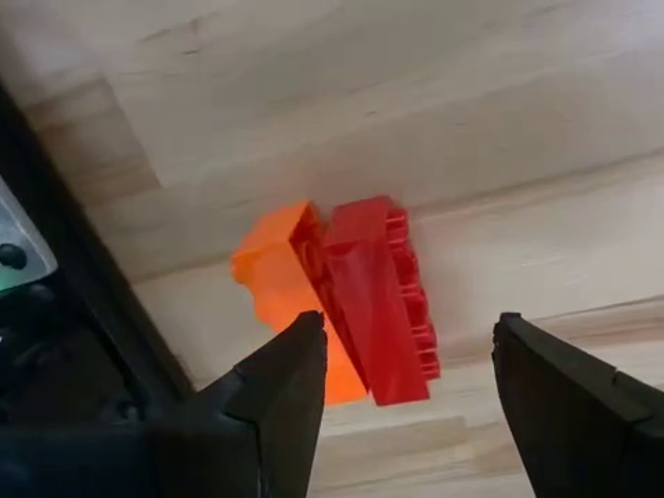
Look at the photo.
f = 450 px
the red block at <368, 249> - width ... 0.024 m
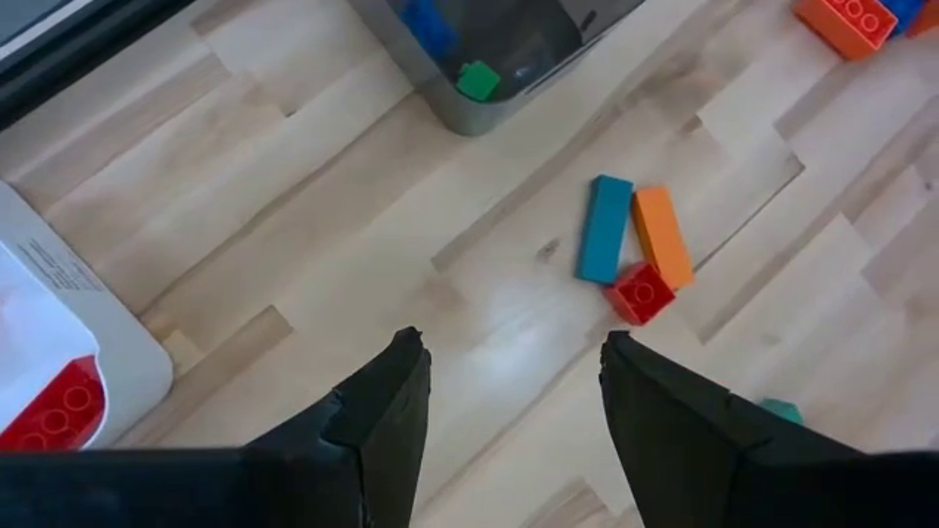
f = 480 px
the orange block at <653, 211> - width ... 0.028 m
